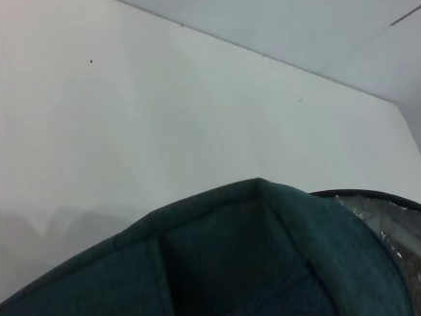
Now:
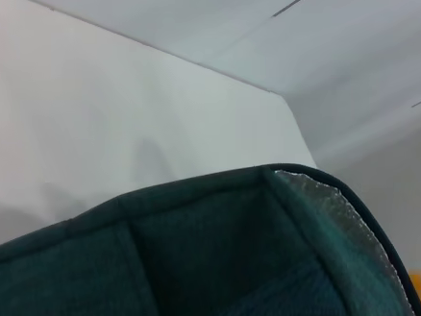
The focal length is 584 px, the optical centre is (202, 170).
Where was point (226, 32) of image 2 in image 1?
[341, 42]
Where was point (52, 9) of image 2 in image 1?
[181, 25]
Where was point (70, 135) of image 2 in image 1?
[196, 141]
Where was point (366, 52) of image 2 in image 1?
out of view
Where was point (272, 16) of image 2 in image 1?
[389, 26]
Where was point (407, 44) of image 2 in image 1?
out of view
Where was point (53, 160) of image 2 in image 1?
[182, 163]
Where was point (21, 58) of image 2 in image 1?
[156, 71]
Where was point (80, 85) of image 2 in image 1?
[205, 94]
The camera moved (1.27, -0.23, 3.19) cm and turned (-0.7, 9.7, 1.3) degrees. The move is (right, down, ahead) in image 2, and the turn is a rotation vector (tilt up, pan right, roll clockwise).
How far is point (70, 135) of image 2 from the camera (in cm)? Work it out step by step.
Same point in image 1: (196, 141)
Lens distortion: small
Without the rotation = (196, 141) rotated by (0.7, -9.7, -1.3) degrees = (95, 135)
Shift in x = 95 - 70 = 25 px
Pixels from centre = 95 - 202 = -107 px
Depth = (focal length · move right - pixels from centre · move ahead) / shift = (584 · 1.27 - (-107) · 3.19) / 25 = (741.68 - (-341.33)) / 25 = 1083.01 / 25 = 43.3 cm
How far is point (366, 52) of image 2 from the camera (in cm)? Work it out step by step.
Same point in image 1: out of view, so can't triangulate
Estimated depth ≈ 85.7 cm
